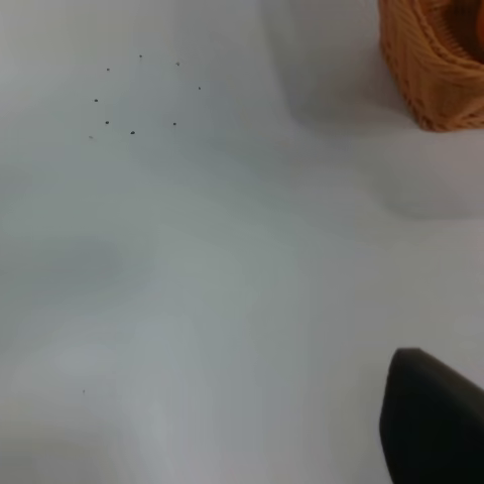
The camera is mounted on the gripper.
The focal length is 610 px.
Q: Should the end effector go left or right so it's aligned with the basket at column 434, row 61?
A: right
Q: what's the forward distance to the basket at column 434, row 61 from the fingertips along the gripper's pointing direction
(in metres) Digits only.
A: 0.284
